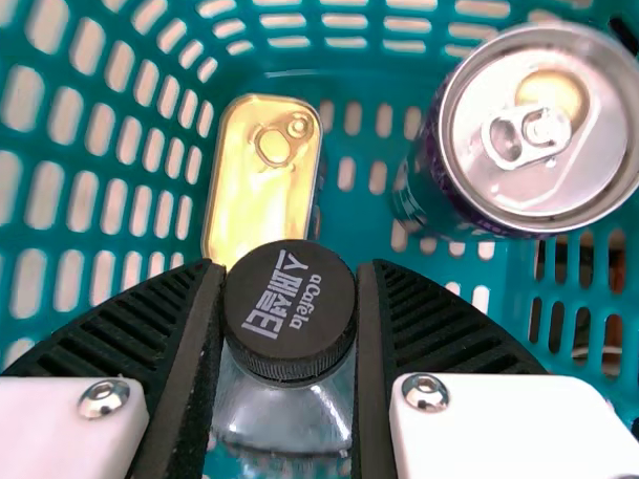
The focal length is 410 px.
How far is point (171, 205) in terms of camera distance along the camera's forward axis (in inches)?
9.16

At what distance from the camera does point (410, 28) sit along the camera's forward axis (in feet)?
0.716

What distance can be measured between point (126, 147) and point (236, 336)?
5.20 inches

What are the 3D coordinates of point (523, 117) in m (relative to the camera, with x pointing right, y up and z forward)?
(0.054, 0.032, 0.107)

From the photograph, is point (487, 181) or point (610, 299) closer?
point (487, 181)

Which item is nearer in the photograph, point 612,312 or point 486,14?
point 612,312

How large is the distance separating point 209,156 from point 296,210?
0.087 meters

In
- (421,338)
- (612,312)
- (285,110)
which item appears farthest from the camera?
(285,110)

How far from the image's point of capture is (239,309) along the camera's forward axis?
0.113 meters

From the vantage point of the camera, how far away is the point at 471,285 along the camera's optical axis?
0.843 ft

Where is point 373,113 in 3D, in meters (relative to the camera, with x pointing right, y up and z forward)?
(0.035, 0.082, 0.265)

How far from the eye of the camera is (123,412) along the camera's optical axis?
6.3cm

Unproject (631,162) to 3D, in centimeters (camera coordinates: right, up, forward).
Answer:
(8.1, 2.0, 10.5)

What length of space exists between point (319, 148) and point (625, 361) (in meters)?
0.159

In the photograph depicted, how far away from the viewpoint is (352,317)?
0.366 ft

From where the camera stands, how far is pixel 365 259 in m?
0.265

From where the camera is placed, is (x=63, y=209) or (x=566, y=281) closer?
(x=63, y=209)

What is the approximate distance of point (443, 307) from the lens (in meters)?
0.101

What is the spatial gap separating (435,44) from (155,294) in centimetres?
20.4

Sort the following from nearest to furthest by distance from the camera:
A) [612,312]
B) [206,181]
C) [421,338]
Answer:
[421,338] < [612,312] < [206,181]

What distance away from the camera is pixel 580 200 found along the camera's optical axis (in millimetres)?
108

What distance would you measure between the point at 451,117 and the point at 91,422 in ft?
0.348
